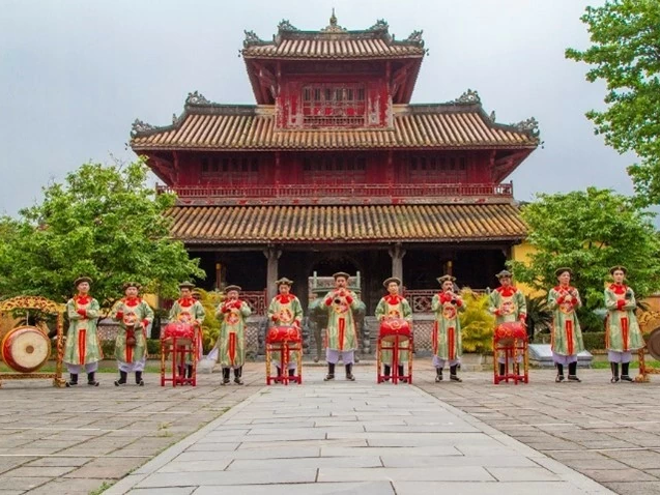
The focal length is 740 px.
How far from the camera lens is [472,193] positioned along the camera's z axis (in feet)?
82.0

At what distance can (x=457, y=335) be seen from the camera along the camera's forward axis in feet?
39.0

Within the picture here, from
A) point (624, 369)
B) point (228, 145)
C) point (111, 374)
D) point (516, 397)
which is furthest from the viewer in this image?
point (228, 145)

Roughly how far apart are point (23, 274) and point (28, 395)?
7264 mm

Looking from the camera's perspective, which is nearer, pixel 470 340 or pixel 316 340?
pixel 470 340

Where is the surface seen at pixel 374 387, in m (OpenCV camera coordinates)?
(0.63, 1.98, 10.47)

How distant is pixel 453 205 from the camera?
979 inches

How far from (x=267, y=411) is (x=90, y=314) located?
6010 mm

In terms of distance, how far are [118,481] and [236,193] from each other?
21346 millimetres

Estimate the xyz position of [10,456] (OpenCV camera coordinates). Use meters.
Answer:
(-2.13, 1.39, 4.99)

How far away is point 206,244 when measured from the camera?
22.7 metres

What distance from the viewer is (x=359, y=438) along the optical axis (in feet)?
17.1

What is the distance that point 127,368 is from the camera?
1237 cm

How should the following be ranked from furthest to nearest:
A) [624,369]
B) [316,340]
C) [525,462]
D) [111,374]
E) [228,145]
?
[228,145]
[316,340]
[111,374]
[624,369]
[525,462]

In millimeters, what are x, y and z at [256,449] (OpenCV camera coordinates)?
(-475, 1309, 4814)

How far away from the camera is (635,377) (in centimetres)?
1191

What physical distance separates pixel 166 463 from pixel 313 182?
21588 mm

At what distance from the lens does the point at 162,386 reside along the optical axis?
11.6 metres

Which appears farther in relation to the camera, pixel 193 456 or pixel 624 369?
pixel 624 369

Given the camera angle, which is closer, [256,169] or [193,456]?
[193,456]

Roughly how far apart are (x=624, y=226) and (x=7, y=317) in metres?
18.6

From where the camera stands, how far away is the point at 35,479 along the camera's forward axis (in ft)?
13.7

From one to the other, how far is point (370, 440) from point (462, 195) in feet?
67.2
